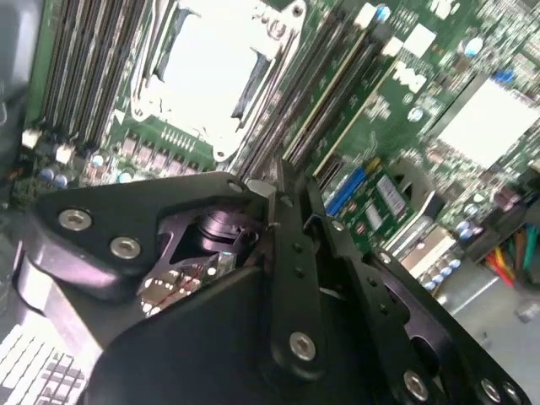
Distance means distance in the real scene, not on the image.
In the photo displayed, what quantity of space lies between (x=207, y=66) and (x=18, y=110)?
0.123m

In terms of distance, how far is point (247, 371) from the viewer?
0.202 ft

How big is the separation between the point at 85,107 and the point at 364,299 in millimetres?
196

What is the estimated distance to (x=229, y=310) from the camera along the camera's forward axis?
0.073m

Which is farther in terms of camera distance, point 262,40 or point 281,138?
point 281,138

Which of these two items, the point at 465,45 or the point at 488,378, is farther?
the point at 465,45

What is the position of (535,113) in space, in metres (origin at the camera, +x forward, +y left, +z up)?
(0.196, -0.158, 0.051)

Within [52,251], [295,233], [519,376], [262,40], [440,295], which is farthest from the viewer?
[440,295]

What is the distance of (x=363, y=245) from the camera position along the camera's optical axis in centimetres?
18.4

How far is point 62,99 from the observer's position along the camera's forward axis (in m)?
0.198

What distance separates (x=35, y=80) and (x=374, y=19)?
19.6cm

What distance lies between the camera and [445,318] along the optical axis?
0.103m

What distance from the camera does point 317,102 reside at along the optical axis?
194 millimetres

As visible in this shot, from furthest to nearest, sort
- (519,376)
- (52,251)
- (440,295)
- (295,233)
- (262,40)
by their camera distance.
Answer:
(440,295) > (519,376) > (262,40) > (295,233) > (52,251)

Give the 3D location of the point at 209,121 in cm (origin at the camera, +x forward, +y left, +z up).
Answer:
(20.4, 3.6, 4.8)

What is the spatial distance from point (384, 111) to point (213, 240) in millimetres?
145

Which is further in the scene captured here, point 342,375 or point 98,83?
point 98,83

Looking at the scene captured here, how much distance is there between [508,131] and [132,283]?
224mm

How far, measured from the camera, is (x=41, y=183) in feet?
0.769

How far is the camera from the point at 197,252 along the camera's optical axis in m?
0.108

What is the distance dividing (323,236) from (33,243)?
8.7 centimetres

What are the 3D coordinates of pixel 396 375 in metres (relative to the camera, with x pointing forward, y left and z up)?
(0.067, -0.026, -0.036)

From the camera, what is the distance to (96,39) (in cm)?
18.3
